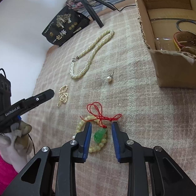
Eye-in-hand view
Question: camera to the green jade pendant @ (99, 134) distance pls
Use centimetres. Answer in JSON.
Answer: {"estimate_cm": 12.8}

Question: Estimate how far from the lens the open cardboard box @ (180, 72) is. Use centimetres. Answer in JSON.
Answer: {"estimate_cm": 5.5}

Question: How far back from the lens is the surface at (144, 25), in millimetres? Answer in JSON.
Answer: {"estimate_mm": 74}

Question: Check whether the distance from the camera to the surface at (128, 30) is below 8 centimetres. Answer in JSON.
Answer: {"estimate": false}

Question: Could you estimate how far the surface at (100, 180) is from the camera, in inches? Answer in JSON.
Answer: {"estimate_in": 4.1}

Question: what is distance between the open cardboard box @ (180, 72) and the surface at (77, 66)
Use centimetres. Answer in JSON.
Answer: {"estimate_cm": 22.9}

